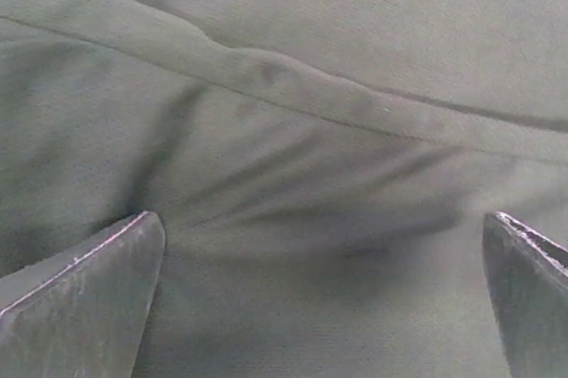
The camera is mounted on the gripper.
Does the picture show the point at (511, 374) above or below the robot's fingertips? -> In the picture, the point at (511, 374) is below the robot's fingertips.
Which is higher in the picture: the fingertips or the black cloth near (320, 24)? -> The black cloth near (320, 24) is higher in the picture.
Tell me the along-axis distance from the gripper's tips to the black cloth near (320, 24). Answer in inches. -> The black cloth near (320, 24): 1.8 inches.
